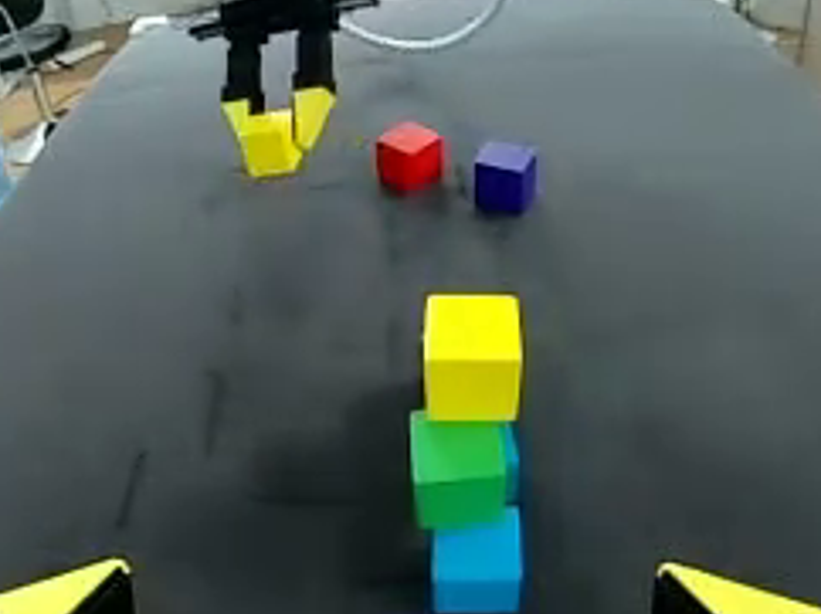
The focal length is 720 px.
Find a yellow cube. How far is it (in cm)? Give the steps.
Location: (473, 330)
Edges: (473, 296), (473, 418)
Apparent span = 418 - 296 = 122 px
Physical span ≈ 4.1 cm
Depth = focal length × physical span / apparent span = 720 × 4.1 / 122 = 24.2 cm
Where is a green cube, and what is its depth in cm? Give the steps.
Location: (459, 459)
Edges: (459, 425), (459, 527)
Apparent span = 527 - 425 = 102 px
Physical span ≈ 3.5 cm
Depth = focal length × physical span / apparent span = 720 × 3.5 / 102 = 24.7 cm
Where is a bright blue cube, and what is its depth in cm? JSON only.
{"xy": [480, 554], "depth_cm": 23.3}
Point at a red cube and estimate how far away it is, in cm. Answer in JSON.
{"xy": [412, 154], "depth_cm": 43.1}
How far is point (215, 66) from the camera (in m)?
0.647
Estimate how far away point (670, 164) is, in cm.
45.8
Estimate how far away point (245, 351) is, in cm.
35.8
